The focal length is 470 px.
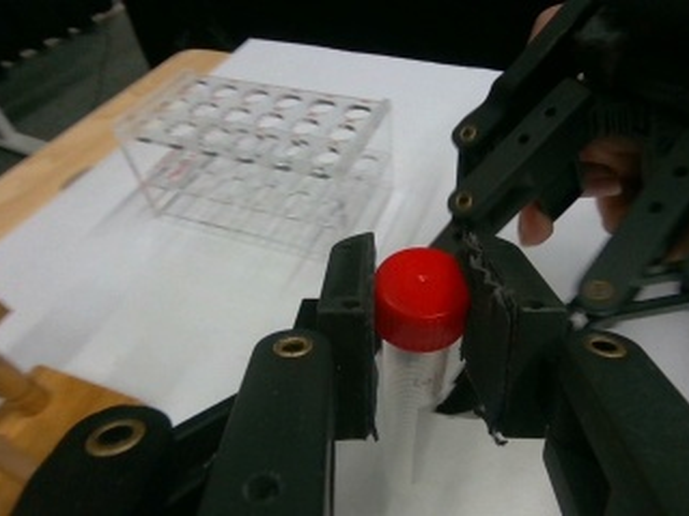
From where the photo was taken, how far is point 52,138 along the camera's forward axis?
5.176ft

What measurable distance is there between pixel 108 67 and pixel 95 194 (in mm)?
1861

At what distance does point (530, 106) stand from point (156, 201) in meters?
0.288

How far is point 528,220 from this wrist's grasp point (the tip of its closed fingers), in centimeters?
7.2

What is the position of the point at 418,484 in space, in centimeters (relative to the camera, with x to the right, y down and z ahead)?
(3.3, 10.1, 20.4)

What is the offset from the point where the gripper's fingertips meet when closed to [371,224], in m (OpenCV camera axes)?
(0.001, -0.029, 0.207)

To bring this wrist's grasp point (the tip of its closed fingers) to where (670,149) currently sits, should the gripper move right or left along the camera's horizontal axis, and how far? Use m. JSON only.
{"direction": "right", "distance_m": 0.068}

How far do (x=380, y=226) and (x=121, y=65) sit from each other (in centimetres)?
198.8

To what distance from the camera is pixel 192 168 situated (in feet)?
0.981

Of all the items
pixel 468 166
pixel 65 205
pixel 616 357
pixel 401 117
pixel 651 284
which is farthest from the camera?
pixel 401 117

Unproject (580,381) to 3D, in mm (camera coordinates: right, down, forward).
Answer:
(32, 17, 61)

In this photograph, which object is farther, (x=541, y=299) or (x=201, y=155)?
(x=201, y=155)

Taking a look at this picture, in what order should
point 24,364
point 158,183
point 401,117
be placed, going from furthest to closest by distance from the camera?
point 401,117 → point 158,183 → point 24,364

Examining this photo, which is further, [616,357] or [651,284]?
[651,284]

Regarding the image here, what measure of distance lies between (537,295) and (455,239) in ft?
0.200

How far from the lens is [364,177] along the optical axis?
0.305 meters

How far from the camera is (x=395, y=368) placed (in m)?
0.102

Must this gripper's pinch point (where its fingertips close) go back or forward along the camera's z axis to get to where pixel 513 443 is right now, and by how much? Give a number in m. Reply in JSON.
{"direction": "forward", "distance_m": 0.101}

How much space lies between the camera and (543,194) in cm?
15.1

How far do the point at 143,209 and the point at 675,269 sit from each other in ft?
1.108

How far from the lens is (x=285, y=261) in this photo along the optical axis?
0.304m

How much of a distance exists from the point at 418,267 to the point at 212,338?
0.199 m

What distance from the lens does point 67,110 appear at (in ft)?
5.556

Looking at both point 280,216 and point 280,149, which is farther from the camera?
point 280,216

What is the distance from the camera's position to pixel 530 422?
0.252 feet

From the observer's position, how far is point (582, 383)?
0.061m

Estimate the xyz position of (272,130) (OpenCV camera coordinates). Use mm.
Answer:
(-42, -76, 282)
